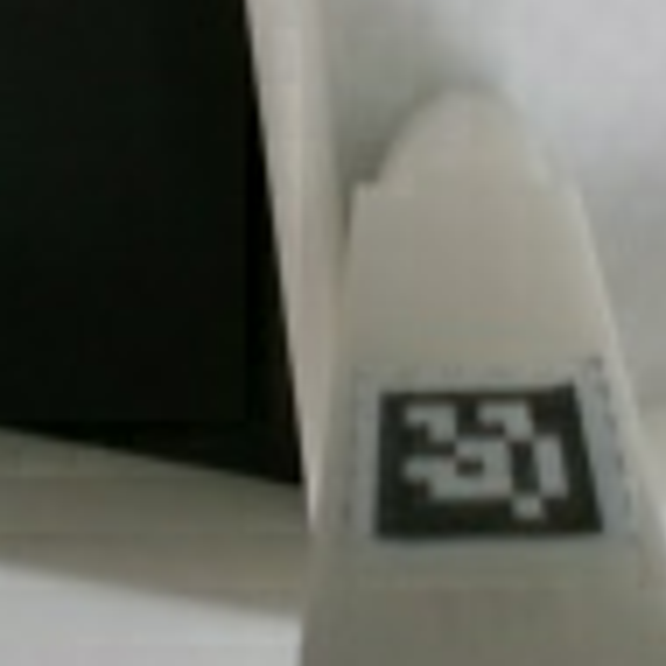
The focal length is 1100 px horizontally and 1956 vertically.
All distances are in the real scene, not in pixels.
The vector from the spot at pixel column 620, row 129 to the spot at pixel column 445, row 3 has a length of 3.1 centimetres.
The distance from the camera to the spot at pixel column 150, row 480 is 19.5 centimetres.
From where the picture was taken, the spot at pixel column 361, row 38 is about 18.1 centimetres away.
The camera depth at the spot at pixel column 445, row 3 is 17.8 centimetres.
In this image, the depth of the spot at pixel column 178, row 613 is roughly 17.5 centimetres.
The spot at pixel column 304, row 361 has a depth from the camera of 17.1 centimetres.
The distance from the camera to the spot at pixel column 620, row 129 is 17.8 centimetres.
